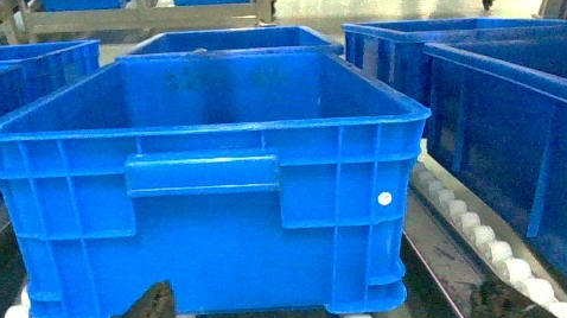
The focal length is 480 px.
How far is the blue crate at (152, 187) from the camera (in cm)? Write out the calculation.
Physical span ~ 29.0 cm
Opposite edges: (4, 194), (407, 176)
Span in pixels = sqrt((407 - 4)**2 + (194 - 176)**2) = 403 px
Distance from the camera = focal length * physical span / span in pixels = 480 * 29.0 / 403 = 34.5 cm
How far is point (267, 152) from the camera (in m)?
0.318
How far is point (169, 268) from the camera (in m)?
0.368
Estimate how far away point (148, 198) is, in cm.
33.7
